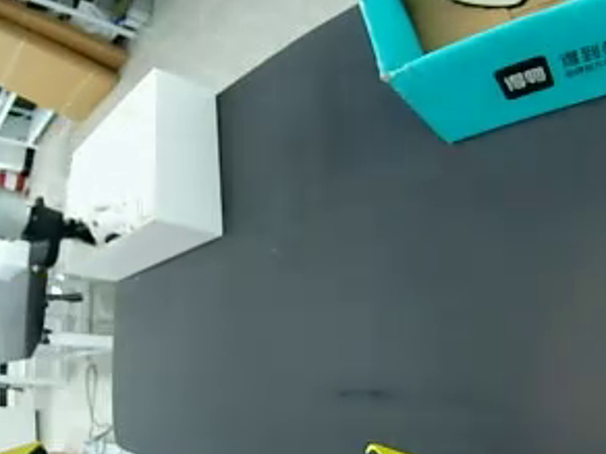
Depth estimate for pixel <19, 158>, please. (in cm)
~438.6cm

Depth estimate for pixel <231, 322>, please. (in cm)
~67.4cm

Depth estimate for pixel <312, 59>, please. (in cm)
~68.7cm

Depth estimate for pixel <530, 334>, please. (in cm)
~39.7cm

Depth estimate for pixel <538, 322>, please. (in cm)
~39.5cm

